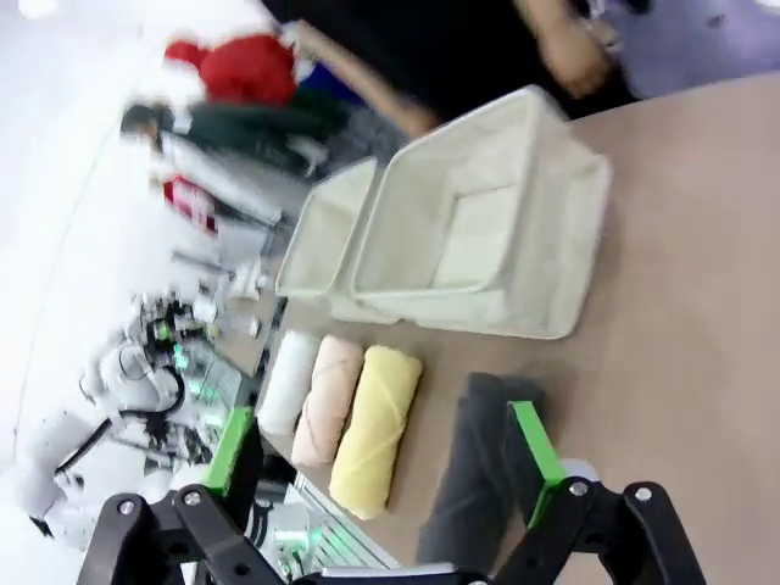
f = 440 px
* **width across the cream towel roll at <361, 478> (m):** 0.067
* **the dark grey towel at <475, 505> range from camera (m):** 0.361
